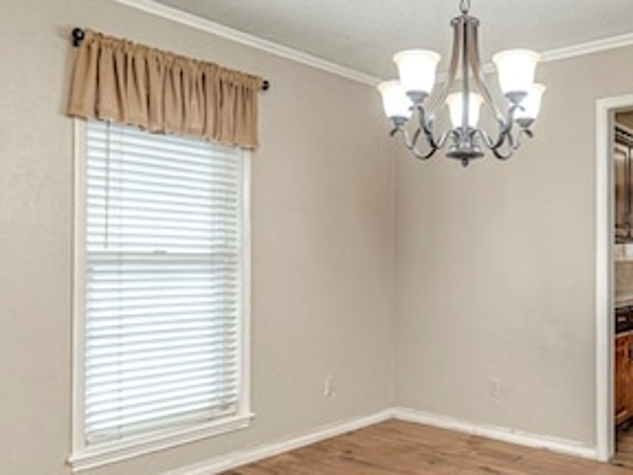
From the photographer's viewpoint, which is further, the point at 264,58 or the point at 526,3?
the point at 264,58

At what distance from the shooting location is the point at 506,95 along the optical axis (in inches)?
92.3

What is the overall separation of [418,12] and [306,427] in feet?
8.69

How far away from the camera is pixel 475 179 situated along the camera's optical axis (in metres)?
4.39

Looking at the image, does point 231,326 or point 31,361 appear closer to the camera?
point 31,361

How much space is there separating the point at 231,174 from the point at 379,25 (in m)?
1.21

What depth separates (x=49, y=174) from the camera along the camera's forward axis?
10.8 feet

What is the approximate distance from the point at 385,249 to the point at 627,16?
7.63 ft

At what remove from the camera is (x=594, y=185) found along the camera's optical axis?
3734 millimetres

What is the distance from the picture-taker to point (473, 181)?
441 centimetres

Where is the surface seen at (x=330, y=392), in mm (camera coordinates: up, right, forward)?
(-1047, 121, 4469)

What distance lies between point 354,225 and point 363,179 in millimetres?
343

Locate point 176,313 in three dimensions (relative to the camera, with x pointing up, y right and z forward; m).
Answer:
(-0.41, -0.72, 3.76)

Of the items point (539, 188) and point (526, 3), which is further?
point (539, 188)

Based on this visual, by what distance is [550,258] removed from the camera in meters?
3.96

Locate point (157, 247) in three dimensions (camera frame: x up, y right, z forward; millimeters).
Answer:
(-55, -801, 3679)

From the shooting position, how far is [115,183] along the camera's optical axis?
3.53 meters

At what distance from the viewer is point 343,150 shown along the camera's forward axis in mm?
4589

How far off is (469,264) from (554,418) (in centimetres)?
117

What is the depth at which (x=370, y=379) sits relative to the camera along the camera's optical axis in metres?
4.73

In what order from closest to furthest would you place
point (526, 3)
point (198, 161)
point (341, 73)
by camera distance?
point (526, 3) → point (198, 161) → point (341, 73)

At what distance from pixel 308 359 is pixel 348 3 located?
2.21 meters

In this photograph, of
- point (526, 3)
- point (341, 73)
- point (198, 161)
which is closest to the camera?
point (526, 3)
